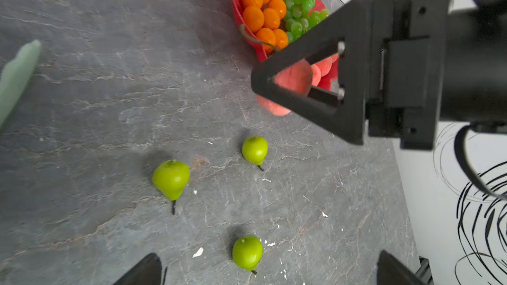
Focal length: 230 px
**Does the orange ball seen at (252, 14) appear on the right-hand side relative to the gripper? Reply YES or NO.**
NO

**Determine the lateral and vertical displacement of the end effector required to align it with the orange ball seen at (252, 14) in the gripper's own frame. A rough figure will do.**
left 2 centimeters, then up 8 centimeters

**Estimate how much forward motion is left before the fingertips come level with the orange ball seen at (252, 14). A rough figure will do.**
30 centimeters

